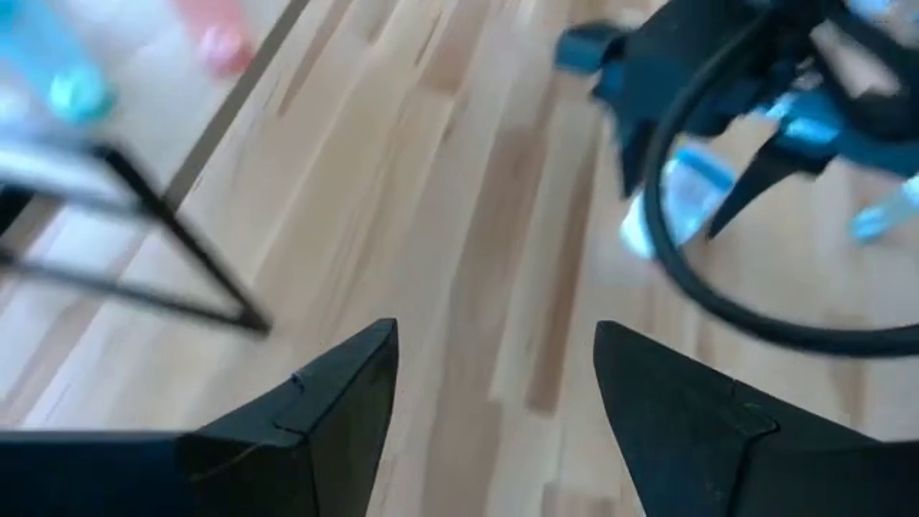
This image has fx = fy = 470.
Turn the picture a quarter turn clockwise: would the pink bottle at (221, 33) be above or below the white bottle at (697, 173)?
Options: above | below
above
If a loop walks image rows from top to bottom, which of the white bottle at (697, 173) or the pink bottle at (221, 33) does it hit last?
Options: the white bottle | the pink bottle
the white bottle
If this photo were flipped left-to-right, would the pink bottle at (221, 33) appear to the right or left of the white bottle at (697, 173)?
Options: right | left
right
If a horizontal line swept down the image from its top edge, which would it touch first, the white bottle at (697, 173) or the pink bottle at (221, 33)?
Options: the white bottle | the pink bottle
the pink bottle
